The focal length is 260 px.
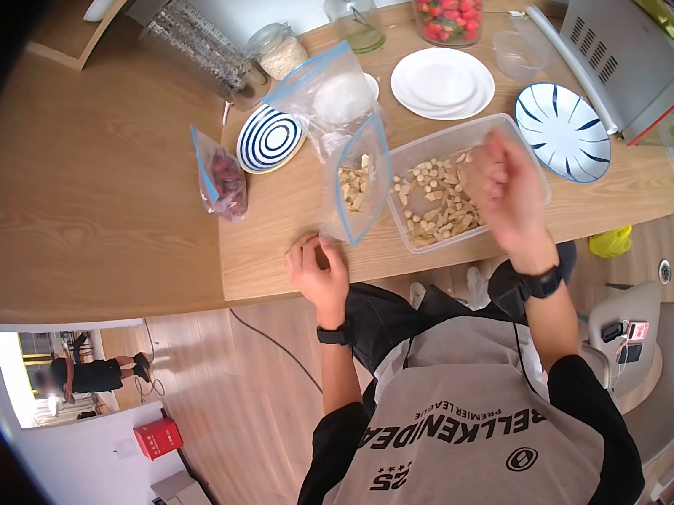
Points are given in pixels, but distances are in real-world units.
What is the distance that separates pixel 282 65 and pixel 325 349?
0.591m

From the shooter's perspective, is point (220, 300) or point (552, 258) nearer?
point (552, 258)

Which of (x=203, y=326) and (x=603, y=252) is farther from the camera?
(x=203, y=326)

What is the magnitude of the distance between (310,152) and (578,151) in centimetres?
50.6

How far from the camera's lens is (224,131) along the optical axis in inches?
23.29

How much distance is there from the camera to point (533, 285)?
222mm

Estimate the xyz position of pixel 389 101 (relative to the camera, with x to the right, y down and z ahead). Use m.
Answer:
(0.092, -0.283, 0.415)

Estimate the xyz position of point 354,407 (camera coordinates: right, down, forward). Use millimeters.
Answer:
(25, 275, 401)

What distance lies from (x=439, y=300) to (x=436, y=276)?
552 millimetres

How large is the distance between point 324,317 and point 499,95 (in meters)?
0.506

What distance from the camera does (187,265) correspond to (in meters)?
0.457

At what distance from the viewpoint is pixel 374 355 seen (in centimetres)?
58.5

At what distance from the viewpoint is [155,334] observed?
2.023 meters

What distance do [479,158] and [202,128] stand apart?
0.621 meters

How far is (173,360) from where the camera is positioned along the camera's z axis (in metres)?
1.897

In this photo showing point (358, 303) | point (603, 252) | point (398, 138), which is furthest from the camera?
point (603, 252)

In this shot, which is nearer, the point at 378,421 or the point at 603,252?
the point at 378,421

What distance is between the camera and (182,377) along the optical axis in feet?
6.017

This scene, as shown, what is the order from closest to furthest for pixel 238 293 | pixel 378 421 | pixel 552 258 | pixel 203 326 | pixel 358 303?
pixel 552 258 < pixel 378 421 < pixel 238 293 < pixel 358 303 < pixel 203 326

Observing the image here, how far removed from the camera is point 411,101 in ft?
1.283

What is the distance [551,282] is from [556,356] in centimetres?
15.3

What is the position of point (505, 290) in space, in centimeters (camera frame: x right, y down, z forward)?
(17.7, 4.0, 23.0)

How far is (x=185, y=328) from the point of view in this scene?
1.831 m
